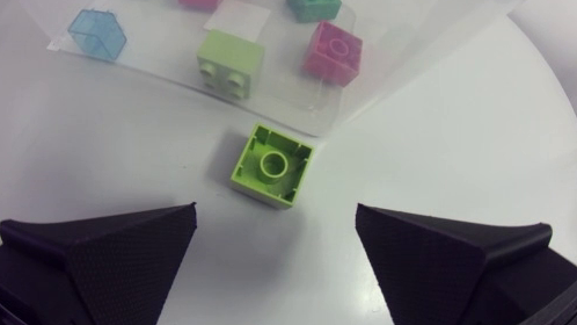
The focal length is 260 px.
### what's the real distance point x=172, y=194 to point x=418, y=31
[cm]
13.3 cm.

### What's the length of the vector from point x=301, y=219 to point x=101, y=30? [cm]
15.5 cm.

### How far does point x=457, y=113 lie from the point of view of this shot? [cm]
19.3 cm.

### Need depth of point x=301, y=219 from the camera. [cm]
14.2 cm.

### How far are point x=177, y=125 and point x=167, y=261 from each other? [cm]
8.6 cm.

